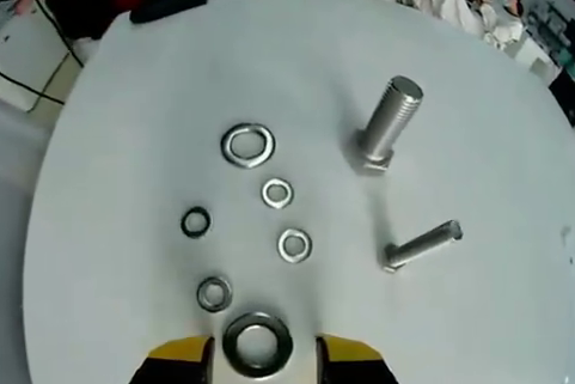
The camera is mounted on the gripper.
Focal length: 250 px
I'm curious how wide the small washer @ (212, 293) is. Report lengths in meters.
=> roughly 0.019 m
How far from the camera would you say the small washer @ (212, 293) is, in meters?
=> roughly 0.135 m
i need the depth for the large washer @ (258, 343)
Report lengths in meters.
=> roughly 0.126 m
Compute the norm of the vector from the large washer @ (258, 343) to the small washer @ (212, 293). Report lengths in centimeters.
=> roughly 3.7 cm
